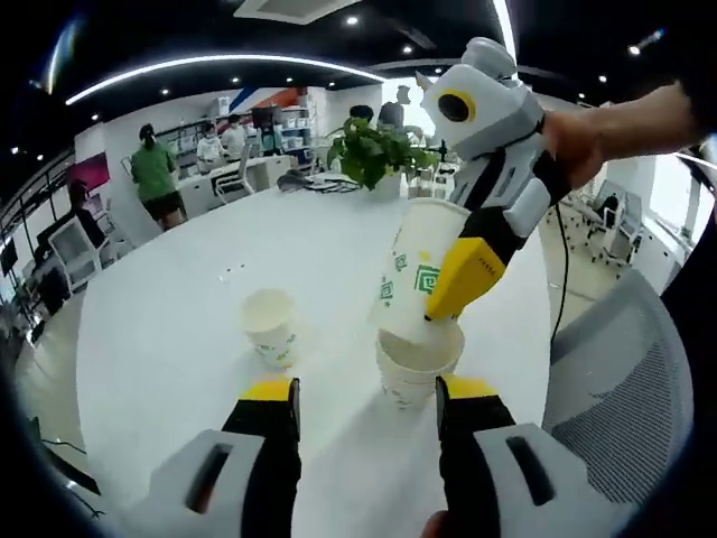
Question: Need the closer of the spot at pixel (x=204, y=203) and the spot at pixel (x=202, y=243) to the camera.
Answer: The spot at pixel (x=202, y=243).

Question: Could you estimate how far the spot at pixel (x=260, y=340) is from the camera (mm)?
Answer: 229 mm.

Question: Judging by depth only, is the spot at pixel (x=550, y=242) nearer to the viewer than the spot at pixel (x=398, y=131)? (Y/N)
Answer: N.

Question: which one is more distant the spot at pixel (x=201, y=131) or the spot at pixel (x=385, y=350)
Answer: The spot at pixel (x=201, y=131).

